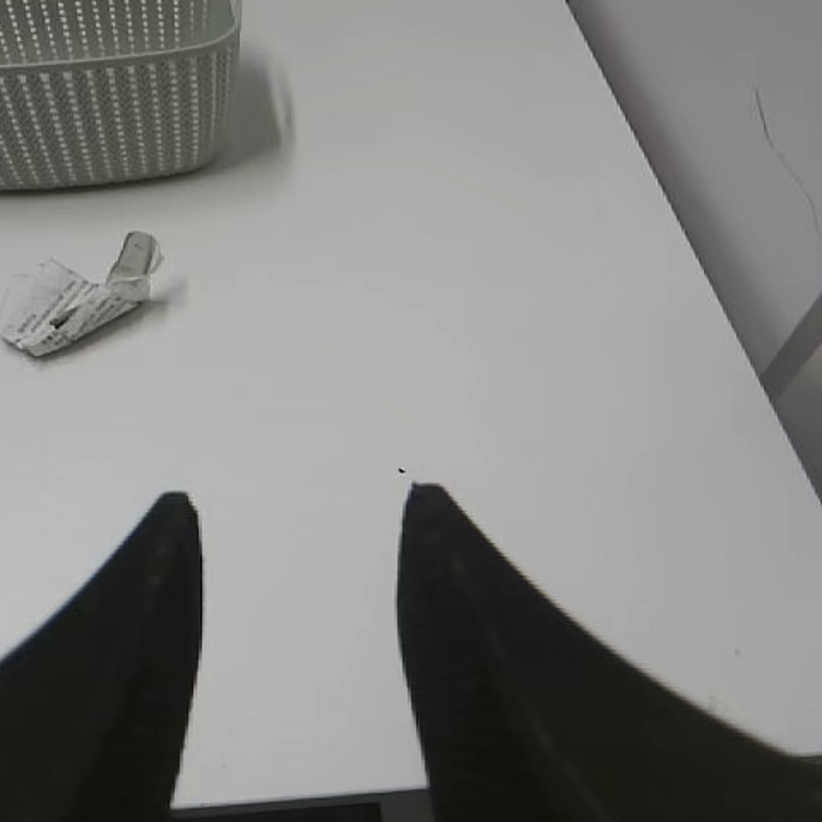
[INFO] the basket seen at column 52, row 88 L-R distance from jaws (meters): 0.13 to the left
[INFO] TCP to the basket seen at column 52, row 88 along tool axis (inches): 15
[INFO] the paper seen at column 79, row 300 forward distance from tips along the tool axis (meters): 0.31
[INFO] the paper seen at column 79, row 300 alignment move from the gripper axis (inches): 4 to the left and 3 down
